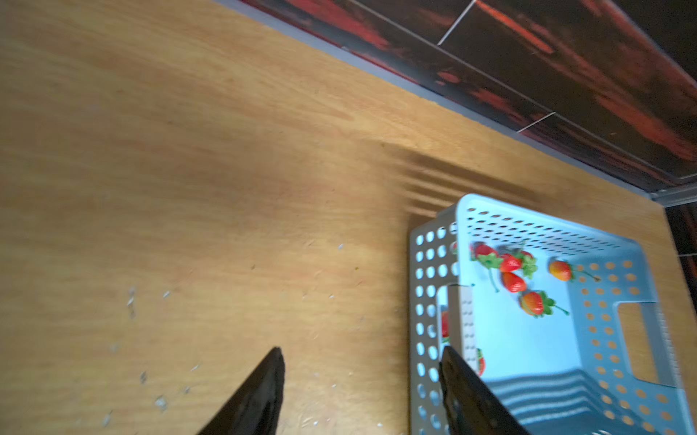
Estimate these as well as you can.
### Which way to the red strawberry at [514, 283] from the tool tip, left or right?
right

### How much reach is still needed along the approach axis to get level with the light blue basket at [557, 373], in centimeters? Roughly is fine. Leave out the unit.
12

### To get my fingers lined up with the light blue basket, which way and how far do I move sideways, in centimeters? Roughly is fine.
right 25

### Is the gripper going to be short of the red strawberry at [514, 283] even after moving 9cm in the direction it points?
yes

### Vertical offset of the light blue basket w.r.t. gripper axis, end-effector frame. Report lengths in centimeters. Roughly is fine.
down 21

